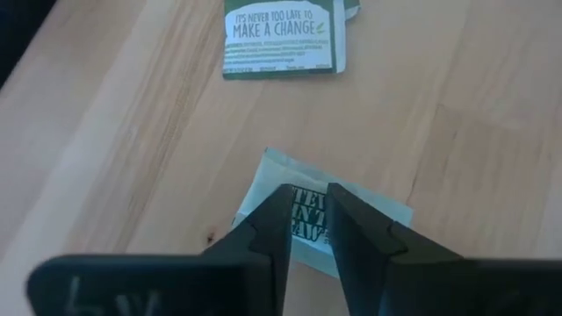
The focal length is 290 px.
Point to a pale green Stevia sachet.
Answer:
[285, 171]

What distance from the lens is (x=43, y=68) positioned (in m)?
0.106

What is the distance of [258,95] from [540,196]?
0.316 ft

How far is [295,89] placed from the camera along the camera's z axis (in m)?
0.099

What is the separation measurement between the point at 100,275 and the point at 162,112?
0.249ft

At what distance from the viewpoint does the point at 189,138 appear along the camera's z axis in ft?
0.322

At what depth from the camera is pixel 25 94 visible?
0.343 feet

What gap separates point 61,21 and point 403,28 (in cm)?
12.8

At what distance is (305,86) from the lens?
0.323ft

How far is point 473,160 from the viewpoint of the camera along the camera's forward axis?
92 millimetres

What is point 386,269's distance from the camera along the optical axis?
0.061 metres

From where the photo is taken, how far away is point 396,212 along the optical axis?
0.296ft

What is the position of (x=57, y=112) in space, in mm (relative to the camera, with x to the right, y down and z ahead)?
(-81, -16, 103)

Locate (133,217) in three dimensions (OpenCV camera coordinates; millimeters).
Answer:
(-50, 20, 95)

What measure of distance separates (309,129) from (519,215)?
0.233 ft
